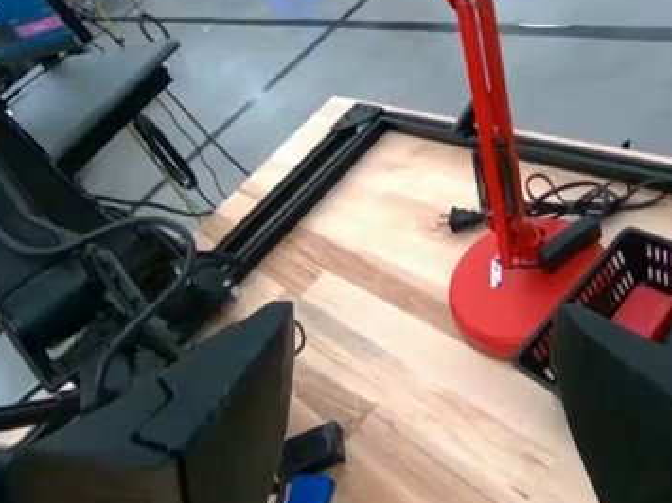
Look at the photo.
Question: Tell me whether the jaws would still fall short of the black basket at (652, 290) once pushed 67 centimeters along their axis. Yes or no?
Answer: no

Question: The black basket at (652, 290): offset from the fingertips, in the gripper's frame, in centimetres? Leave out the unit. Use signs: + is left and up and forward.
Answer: (-21.8, -16.9, 35.1)

